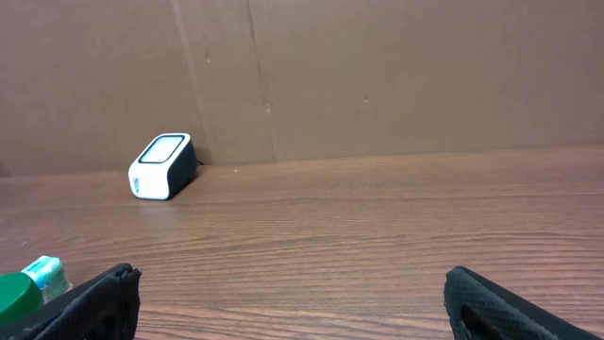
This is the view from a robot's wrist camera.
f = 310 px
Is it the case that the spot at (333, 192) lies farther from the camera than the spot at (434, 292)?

Yes.

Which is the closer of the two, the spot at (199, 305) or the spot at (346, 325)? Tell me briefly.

The closer one is the spot at (346, 325).

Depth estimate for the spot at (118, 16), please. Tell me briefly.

I'd say 0.587 metres.

